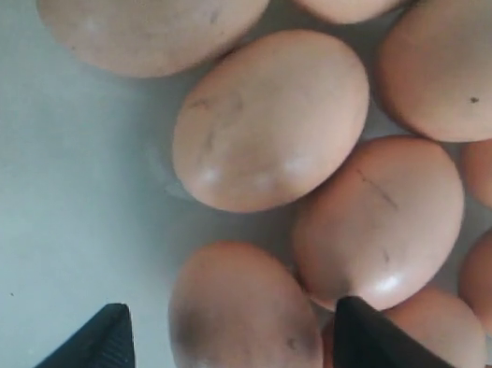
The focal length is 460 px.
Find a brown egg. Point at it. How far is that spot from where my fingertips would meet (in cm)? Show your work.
Where the fingertips would meet: pixel (232, 335), depth ≈ 12.0 cm
Brown egg: pixel (268, 125), depth ≈ 10.8 cm
Ahead = object depth - fingertip depth = 10.8 - 12.0 = -1.2 cm
Right of the fingertips ≈ 0.8 cm
Down from the fingertips ≈ -5.3 cm
Straight-line distance = √(ahead² + right² + down²) = √((-1.2)² + 0.8² + (-5.3)²) = 5.5 cm
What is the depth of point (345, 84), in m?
0.110
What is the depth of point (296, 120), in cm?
10.8
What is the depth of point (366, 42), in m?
0.139
